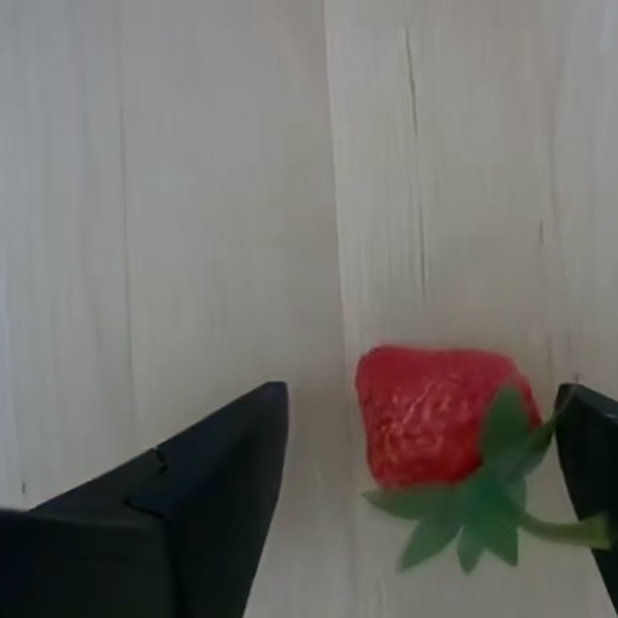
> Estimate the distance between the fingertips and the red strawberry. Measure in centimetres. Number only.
1.4
